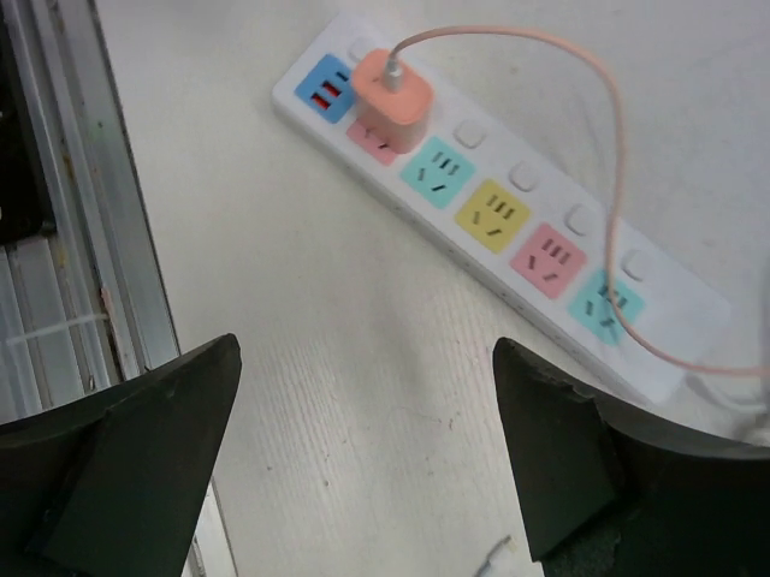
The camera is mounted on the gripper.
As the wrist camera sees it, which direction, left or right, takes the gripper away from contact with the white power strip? left
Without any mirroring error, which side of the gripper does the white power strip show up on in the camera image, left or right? right
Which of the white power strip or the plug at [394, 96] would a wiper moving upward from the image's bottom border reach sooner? the white power strip
